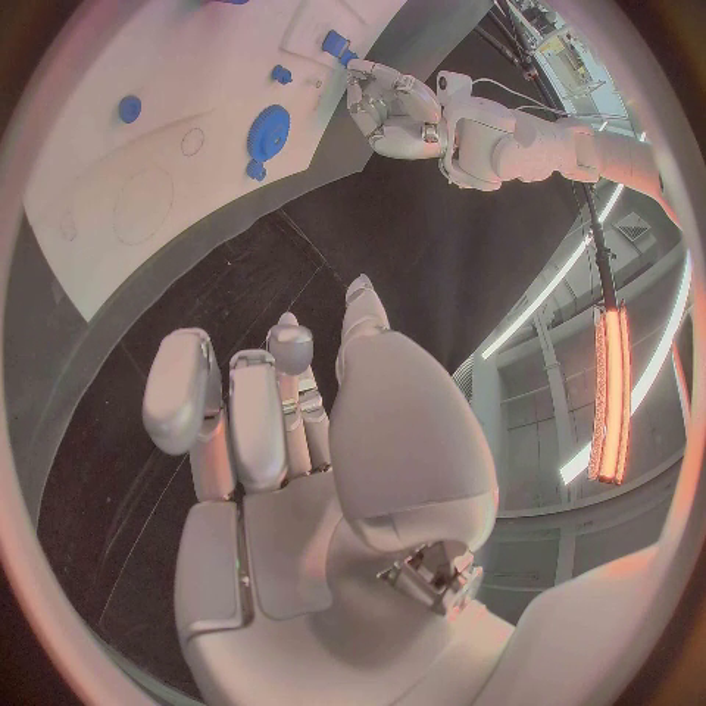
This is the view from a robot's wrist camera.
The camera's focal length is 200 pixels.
Of the surface at <449, 265> and the surface at <433, 191>, which lies nearer to the camera? Answer: the surface at <433, 191>
Give the depth of the surface at <387, 265> relative to the camera. Give it in centimeters. No need to be exact. Answer: 94 cm
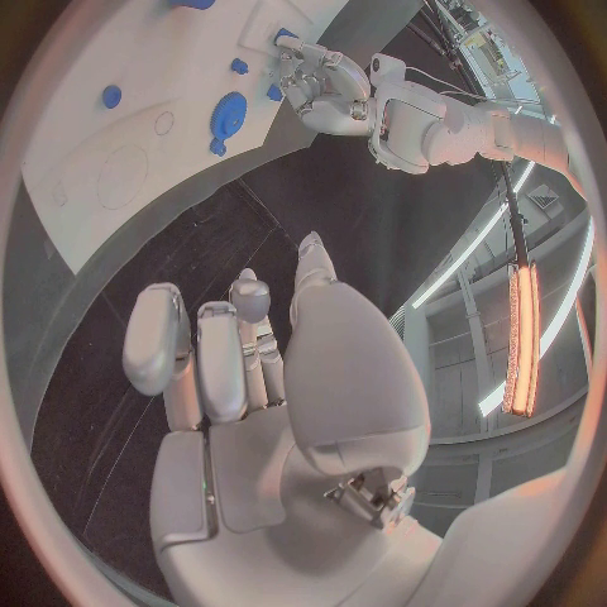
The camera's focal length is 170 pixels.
Of the surface at <419, 234> and the surface at <209, 249>, which lies nearer to the camera? Answer: the surface at <209, 249>
Give the depth of the surface at <401, 324> relative to the camera. Give it in centimeters. No need to be exact. Answer: 180 cm
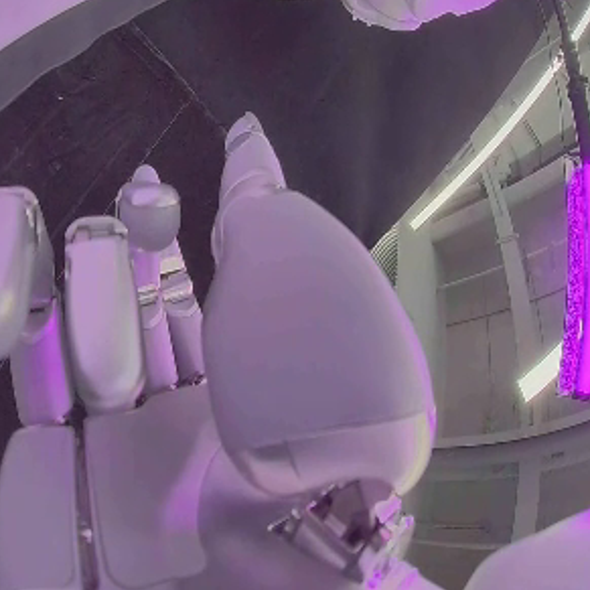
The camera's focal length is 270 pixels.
Of the surface at <222, 41> and the surface at <297, 128>, which lies nearer to the camera? Answer: the surface at <222, 41>
Give the depth of the surface at <467, 171> relative to the camera. Give it in centimeters. No need to be exact. Answer: 197 cm
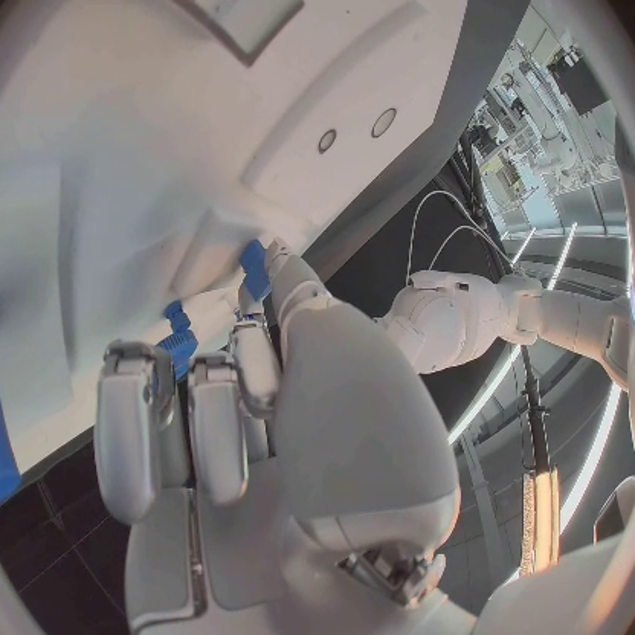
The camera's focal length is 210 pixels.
Of the surface at <324, 121> and the surface at <469, 444>, which lies nearer to the camera? Answer: the surface at <324, 121>
Give the depth of the surface at <190, 290> relative to the camera. Give it in centimeters. No need to be exact. Answer: 11 cm
